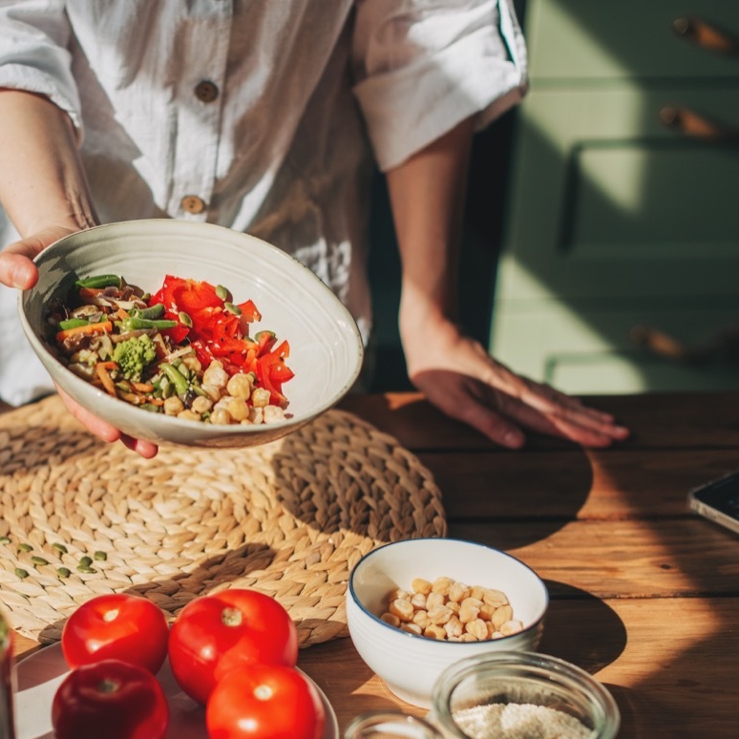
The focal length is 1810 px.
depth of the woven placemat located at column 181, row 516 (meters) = 1.208
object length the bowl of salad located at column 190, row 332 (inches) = 8.6
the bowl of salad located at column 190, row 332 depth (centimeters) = 115.9
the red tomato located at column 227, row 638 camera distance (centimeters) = 101.4
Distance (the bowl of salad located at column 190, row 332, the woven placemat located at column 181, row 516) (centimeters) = 13.1
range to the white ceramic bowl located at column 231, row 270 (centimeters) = 117.2
